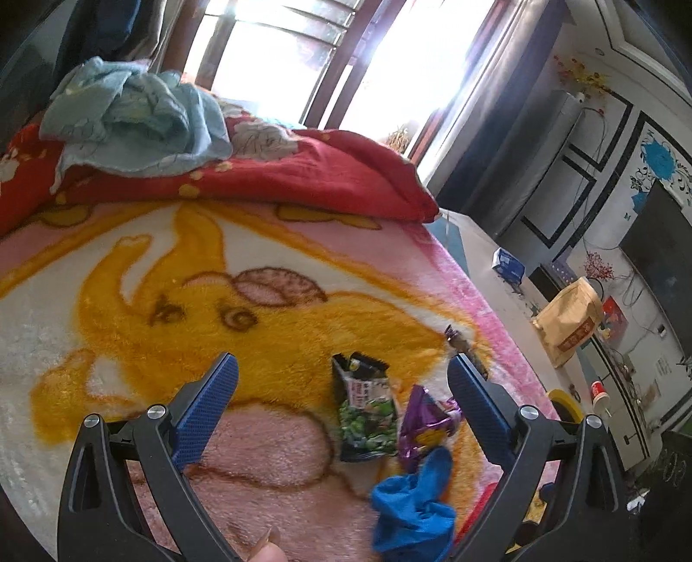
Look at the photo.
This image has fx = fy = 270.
Out of point (176, 346) and point (223, 186), the one further from the camera is point (223, 186).
The camera is separated from point (194, 131) by 0.25 metres.
Of point (200, 413) and point (284, 98), the more distant from the viewpoint is point (284, 98).
In the depth comparison of point (385, 445) and point (478, 322), the closer one is point (385, 445).
Point (284, 98) and point (194, 131) sit about 1.24 metres from each other.
